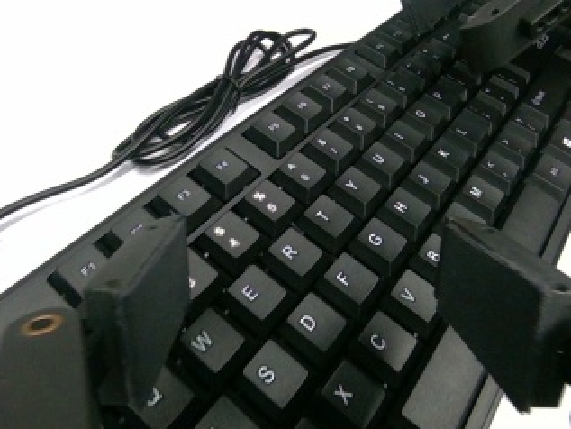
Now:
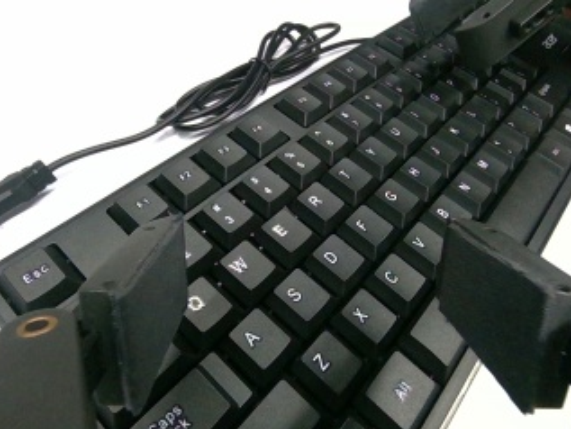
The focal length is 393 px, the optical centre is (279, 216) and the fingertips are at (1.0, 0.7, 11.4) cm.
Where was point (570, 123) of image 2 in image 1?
[567, 136]
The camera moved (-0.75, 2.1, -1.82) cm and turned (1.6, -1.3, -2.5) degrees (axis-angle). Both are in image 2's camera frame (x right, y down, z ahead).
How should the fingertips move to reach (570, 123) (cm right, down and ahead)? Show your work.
Match in image 1: (567, 136)
Lens distortion: small
With the camera's turn undone = (567, 136) rotated by (-1.6, 1.3, 2.5) degrees = (583, 159)
Shift in y = 159 − 123 = 36 px
Pixels from centre = 159 − 216 = -57 px
Depth = (focal length × move down − pixels from centre × move ahead) / shift = (393 × 2.1 − (-57) × (-1.82)) / 36 = (825.3 − 103.74) / 36 = 721.56 / 36 = 20.0 cm
Right of the camera ≈ 15.0 cm
Down from the camera ≈ -4.8 cm
From the fingertips = (right, down, depth) − fingertips = (15.0, -4.8, 20.0) − (1.0, 0.7, 11.4) = (14.0, -5.5, 8.6) cm
Is that point where the fingertips would close? no
